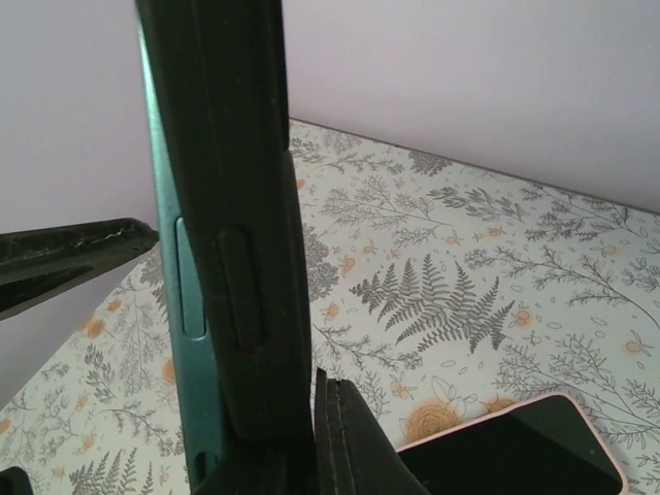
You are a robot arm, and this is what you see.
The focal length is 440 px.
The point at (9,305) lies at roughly 12.5 centimetres from the camera.
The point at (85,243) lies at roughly 9.9 centimetres from the camera.
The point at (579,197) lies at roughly 43.6 centimetres from the camera.
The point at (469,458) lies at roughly 33.1 centimetres from the camera.
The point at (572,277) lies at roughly 39.4 centimetres from the camera.
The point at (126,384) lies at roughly 50.7 centimetres from the camera.
